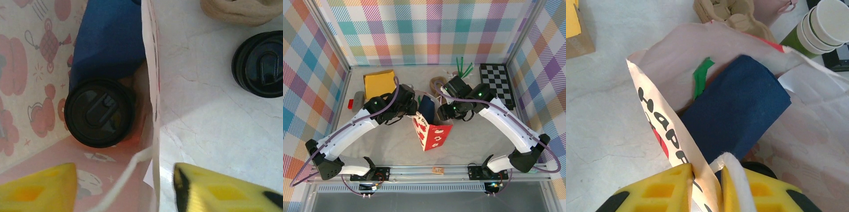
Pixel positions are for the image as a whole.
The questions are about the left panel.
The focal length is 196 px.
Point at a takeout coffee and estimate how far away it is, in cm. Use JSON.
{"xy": [99, 112], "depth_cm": 23.4}
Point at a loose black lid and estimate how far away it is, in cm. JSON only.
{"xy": [262, 63], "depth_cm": 27.7}
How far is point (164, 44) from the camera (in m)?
0.333
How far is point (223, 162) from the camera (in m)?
0.324
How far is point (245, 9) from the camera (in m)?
0.230
